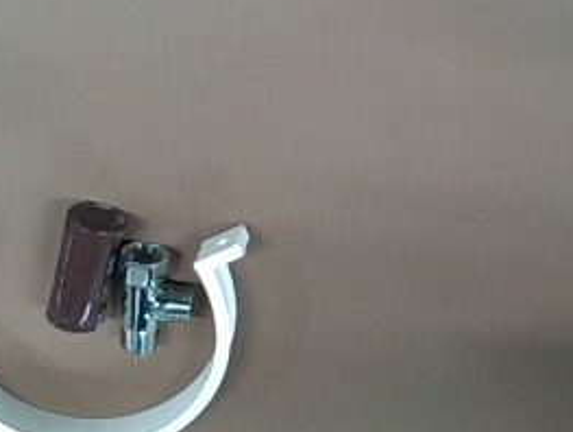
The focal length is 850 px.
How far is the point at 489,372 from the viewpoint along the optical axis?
471 millimetres

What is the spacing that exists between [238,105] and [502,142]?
0.432ft

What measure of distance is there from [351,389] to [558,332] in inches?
4.69

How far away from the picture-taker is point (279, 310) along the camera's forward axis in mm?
457

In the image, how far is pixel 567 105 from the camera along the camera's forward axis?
40.6cm

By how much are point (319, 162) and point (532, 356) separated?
16.6 centimetres

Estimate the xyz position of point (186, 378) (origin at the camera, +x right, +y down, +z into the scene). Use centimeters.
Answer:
(-5.5, 9.0, 47.7)

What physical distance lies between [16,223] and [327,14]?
0.628 feet

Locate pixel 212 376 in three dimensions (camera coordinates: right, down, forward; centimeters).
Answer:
(-3.8, 8.3, 44.6)

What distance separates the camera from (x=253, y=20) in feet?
1.293

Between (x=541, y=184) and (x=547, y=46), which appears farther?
(x=541, y=184)

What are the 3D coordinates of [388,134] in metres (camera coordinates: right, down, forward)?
(0.051, -0.041, 0.415)

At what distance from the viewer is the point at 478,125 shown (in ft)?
1.351

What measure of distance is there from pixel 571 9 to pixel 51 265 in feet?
0.957

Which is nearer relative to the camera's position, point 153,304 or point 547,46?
point 547,46

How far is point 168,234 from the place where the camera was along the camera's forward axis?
0.441 meters

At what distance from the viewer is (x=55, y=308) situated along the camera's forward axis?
432 millimetres

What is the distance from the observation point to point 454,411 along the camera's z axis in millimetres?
482

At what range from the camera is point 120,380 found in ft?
1.572

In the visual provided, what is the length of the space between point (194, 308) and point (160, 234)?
46 millimetres
